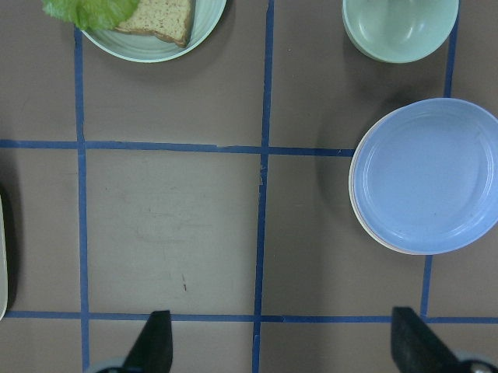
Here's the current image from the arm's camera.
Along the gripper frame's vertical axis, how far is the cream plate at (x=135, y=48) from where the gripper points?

up 20 cm

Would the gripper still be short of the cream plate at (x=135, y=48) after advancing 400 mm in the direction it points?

no

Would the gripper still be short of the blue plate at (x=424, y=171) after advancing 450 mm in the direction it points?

no

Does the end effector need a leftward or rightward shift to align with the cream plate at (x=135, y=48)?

left

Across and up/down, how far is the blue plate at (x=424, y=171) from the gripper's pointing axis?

right 22 cm; up 4 cm

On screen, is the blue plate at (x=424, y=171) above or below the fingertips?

above

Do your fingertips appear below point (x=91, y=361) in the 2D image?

no

